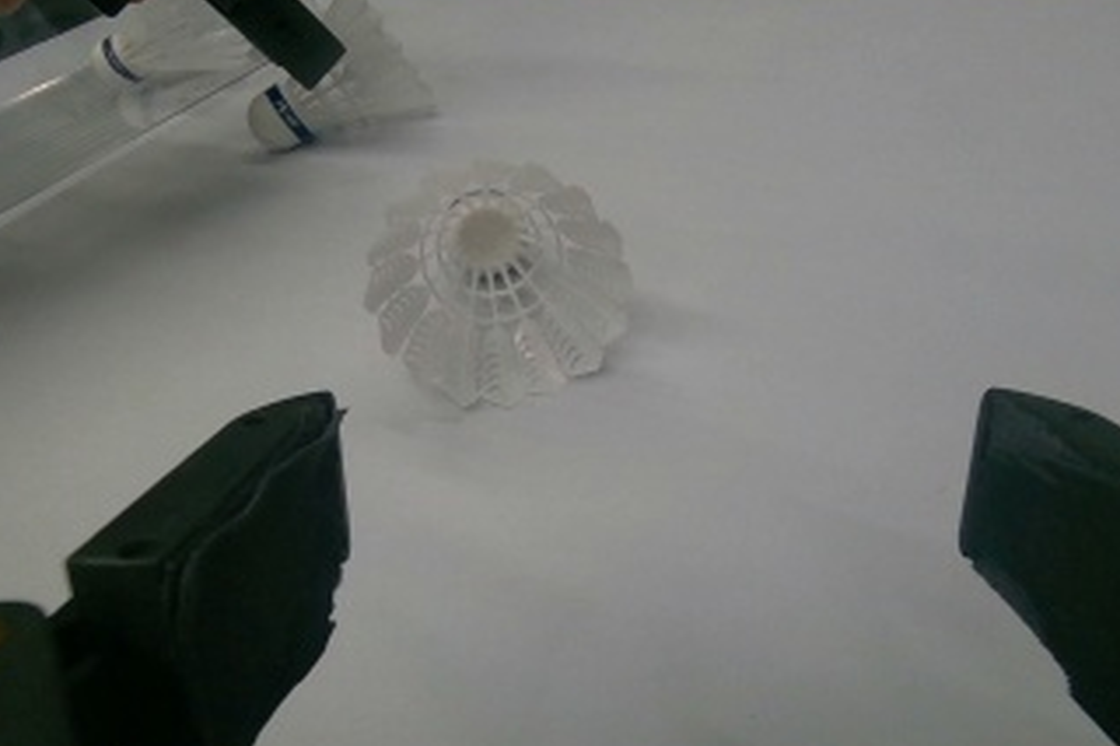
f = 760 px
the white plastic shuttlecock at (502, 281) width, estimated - 64 millimeters
